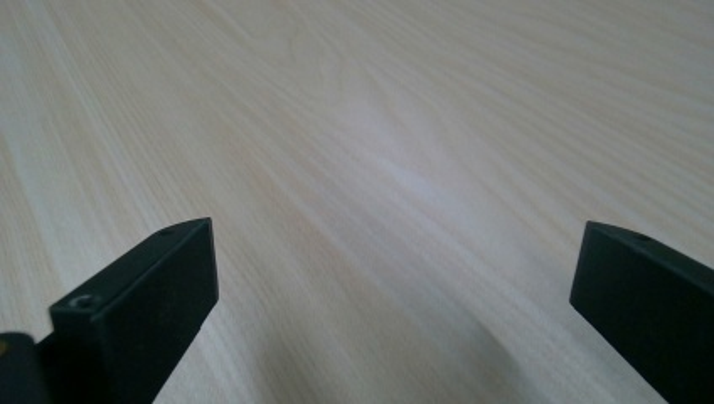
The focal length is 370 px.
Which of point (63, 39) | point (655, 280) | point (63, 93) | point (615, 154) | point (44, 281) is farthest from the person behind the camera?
point (63, 39)

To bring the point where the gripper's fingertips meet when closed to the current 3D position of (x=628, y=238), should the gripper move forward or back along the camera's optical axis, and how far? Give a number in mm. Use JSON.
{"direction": "back", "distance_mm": 41}

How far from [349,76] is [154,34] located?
0.379 feet

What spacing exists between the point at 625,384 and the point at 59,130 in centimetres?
23.5

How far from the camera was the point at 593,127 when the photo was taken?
0.532 feet

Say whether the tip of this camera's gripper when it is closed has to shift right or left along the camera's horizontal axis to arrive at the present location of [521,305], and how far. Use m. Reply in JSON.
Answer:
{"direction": "right", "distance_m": 0.045}

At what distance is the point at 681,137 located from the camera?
159 mm

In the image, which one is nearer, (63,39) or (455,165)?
(455,165)

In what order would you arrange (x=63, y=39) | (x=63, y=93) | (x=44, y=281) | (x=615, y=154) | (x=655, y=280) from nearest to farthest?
(x=655, y=280) → (x=44, y=281) → (x=615, y=154) → (x=63, y=93) → (x=63, y=39)

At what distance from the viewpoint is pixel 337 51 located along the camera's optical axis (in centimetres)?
19.3

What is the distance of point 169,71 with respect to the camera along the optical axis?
185 millimetres

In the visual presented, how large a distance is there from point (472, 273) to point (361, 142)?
71 millimetres

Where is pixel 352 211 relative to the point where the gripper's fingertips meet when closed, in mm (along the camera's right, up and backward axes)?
(-10, 3, -26)

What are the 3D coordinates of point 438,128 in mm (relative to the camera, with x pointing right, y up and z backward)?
(36, 32, -162)

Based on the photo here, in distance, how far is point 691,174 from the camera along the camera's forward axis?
0.485ft

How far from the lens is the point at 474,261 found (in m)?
0.127

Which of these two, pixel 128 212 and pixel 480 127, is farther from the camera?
pixel 480 127

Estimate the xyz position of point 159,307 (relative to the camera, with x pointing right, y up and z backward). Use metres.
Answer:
(-0.033, -0.018, -0.061)

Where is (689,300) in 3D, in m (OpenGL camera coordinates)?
(0.054, -0.016, -0.059)

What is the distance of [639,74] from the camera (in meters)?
0.182

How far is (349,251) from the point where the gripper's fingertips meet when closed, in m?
0.024

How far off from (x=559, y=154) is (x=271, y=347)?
136mm

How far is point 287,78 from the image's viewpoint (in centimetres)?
18.1

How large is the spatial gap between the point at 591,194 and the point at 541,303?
0.176 feet

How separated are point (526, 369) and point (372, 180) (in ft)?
0.271

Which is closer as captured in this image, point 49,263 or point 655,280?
point 655,280

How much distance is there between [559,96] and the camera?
17.3 cm
